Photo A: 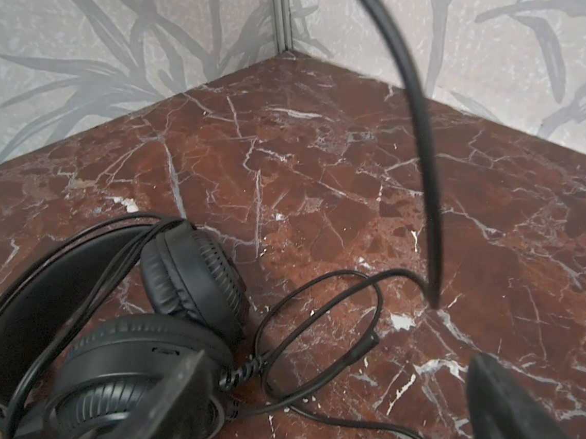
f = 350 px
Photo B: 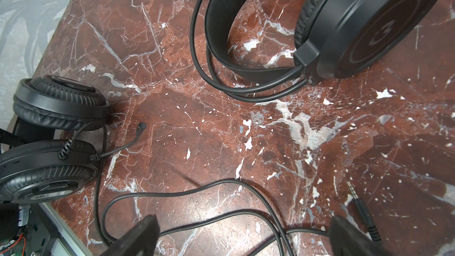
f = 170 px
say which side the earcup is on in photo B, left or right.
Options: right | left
left
